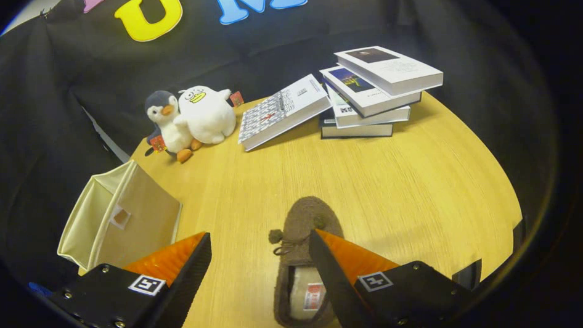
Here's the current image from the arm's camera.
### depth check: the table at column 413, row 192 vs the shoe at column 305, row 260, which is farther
table

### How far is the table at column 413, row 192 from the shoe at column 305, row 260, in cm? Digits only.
24.0

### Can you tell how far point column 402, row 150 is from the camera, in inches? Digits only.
15.1

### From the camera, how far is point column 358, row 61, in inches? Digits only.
17.4

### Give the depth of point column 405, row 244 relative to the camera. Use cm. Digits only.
25.8

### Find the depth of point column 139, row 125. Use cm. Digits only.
78.6

